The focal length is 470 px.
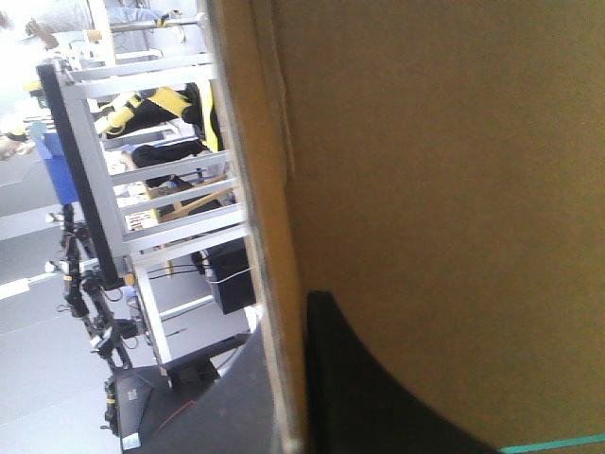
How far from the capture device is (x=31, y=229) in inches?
149.94

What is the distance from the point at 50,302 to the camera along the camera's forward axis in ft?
10.906

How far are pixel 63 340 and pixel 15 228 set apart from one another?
1210 millimetres

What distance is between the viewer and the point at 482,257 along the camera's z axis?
6.03 inches

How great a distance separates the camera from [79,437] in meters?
2.576

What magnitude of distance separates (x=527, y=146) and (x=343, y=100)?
0.196 ft

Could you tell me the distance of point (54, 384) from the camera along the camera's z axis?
282.3cm

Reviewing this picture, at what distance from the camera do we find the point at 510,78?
0.467 ft

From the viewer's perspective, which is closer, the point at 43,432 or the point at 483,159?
the point at 483,159

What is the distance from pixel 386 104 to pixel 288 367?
86mm

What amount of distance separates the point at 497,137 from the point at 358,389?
0.331 feet

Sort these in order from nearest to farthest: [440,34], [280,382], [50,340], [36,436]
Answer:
[280,382] → [440,34] → [36,436] → [50,340]

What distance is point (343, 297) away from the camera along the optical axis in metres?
0.152

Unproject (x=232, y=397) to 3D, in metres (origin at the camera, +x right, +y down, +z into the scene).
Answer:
(-0.010, 0.030, 0.073)

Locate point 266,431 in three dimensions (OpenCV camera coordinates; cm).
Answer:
(-0.4, 3.0, 6.3)

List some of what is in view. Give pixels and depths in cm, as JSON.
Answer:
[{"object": "brown board", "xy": [444, 169], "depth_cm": 14.5}]

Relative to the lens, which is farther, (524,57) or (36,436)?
(36,436)

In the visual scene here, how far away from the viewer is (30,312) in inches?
127.99
